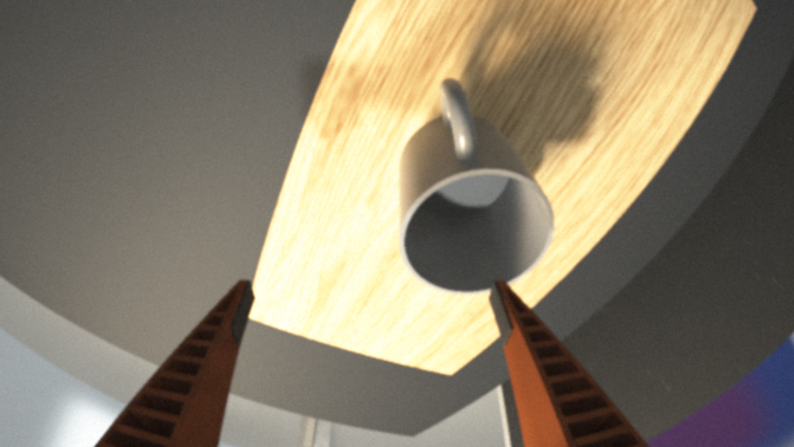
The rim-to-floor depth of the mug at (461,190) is 7 centimetres.
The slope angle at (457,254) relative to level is 90 deg.
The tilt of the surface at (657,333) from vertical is 0 deg.
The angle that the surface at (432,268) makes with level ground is 90 deg.
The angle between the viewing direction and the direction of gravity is 37 deg.
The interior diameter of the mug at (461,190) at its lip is 8 centimetres.
